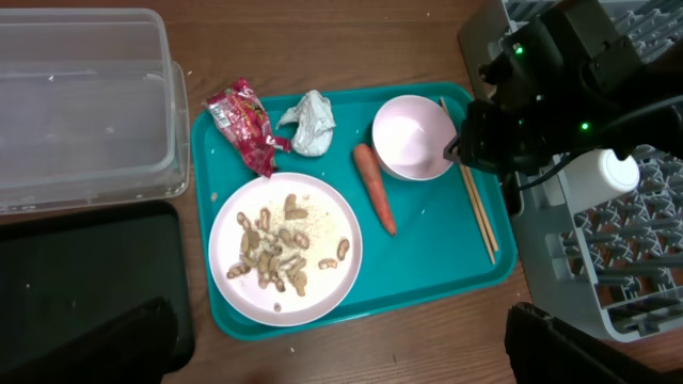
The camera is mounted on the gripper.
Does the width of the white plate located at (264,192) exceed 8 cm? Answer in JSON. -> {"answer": true}
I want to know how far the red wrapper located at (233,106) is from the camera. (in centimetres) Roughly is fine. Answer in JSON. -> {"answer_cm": 44}
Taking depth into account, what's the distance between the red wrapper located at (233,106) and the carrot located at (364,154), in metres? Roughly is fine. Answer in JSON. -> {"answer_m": 0.18}
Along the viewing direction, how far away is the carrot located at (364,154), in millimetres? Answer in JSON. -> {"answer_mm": 461}
